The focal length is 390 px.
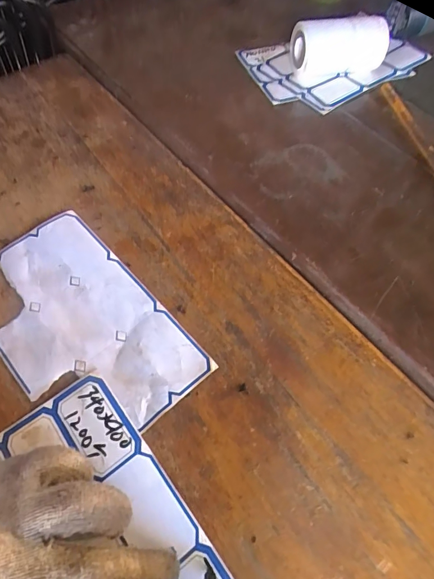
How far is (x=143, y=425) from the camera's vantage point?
275 millimetres

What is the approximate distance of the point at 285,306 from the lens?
32.3 cm

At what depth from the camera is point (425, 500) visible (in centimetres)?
25.7

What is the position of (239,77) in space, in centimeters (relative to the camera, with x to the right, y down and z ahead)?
(2.8, -26.5, 48.7)

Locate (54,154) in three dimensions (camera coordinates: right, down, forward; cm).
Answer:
(-16.8, -13.9, 40.2)

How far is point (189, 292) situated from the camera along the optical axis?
0.328 meters

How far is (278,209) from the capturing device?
0.375 meters

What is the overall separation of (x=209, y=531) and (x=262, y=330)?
0.144 metres

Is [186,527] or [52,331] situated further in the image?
[52,331]

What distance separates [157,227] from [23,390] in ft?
0.569

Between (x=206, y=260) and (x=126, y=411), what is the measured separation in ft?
0.467

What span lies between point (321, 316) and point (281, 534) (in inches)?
6.21

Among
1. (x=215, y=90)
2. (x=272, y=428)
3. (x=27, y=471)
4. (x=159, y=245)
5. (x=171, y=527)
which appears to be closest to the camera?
(x=27, y=471)

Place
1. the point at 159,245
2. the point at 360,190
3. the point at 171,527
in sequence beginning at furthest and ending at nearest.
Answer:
the point at 360,190 > the point at 159,245 > the point at 171,527

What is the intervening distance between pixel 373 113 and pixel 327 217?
0.608 feet

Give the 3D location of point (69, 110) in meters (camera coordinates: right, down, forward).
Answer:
(-0.164, -0.199, 0.432)

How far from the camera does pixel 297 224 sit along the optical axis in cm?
36.6

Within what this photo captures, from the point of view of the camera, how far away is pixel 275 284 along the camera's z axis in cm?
33.3

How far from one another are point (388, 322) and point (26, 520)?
0.282 metres

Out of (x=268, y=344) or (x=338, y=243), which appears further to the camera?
(x=338, y=243)

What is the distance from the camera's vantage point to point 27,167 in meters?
0.389

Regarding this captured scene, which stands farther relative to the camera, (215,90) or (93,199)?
(215,90)

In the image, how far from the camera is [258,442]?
0.897 ft
